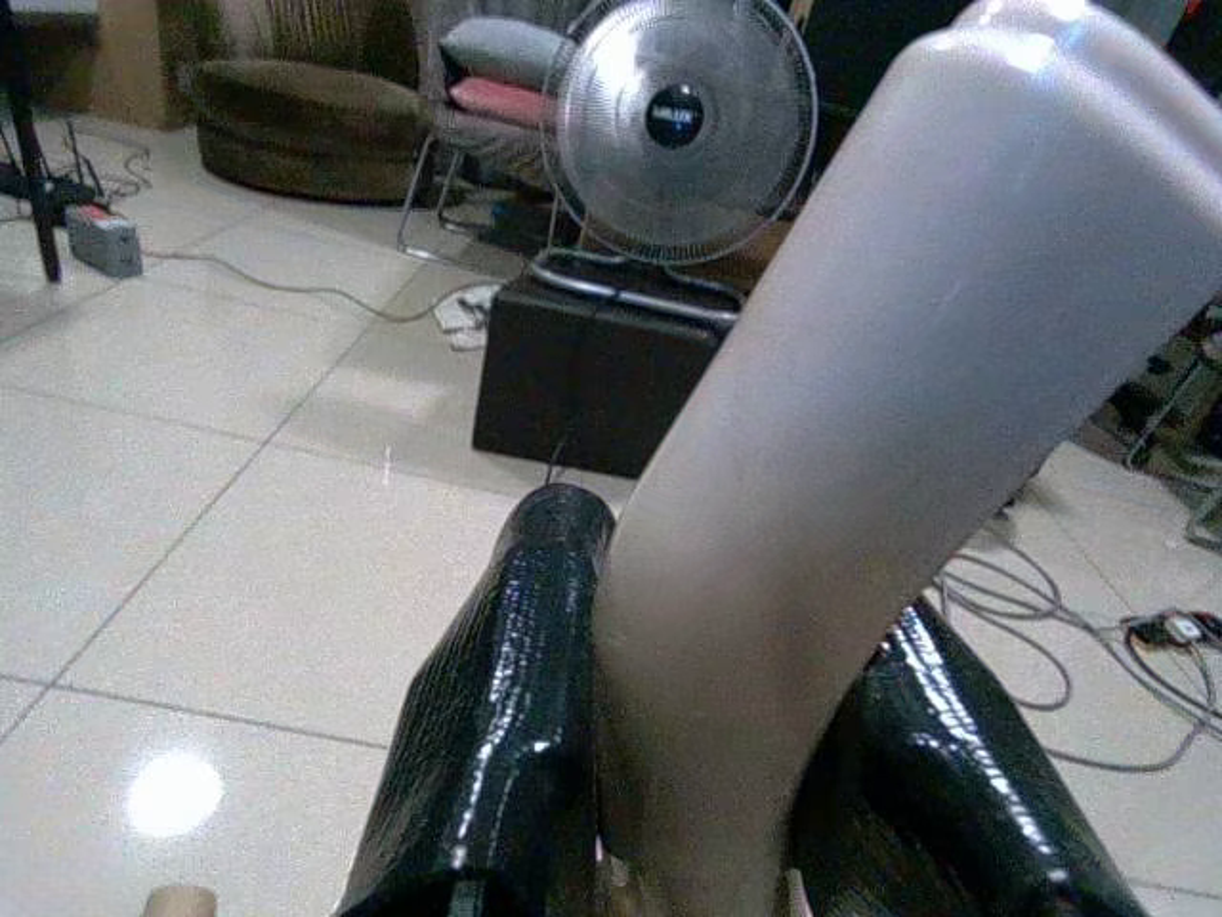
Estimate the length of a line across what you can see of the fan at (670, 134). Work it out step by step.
Actual size ≈ 41.3 cm
Edges: (543, 134), (814, 134)
Size in pixels = 814 − 543 = 271 px
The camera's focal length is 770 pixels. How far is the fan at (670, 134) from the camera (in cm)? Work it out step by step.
Distance from the camera = focal length × actual size / size in pixels = 770 × 41.3 / 271 = 117.3 cm
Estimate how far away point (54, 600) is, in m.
0.860
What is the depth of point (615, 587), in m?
0.063
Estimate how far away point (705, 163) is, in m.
1.168
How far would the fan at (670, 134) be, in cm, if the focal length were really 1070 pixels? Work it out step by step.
Distance from the camera = focal length × actual size / size in pixels = 1070 × 41.3 / 271 = 163.1 cm
